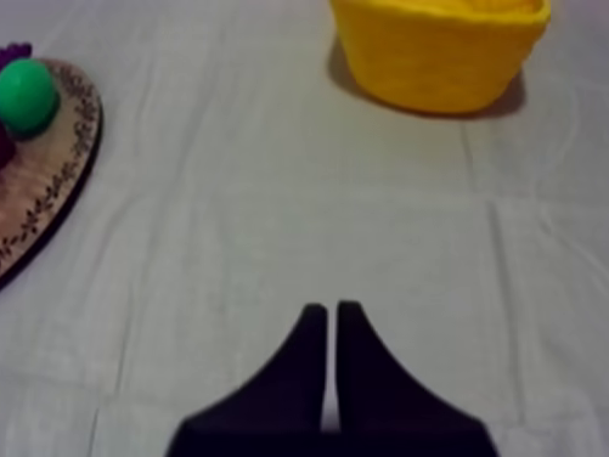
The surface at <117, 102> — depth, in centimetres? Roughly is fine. 40 cm
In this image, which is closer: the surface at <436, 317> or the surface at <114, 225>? the surface at <436, 317>
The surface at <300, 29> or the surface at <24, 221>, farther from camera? the surface at <300, 29>
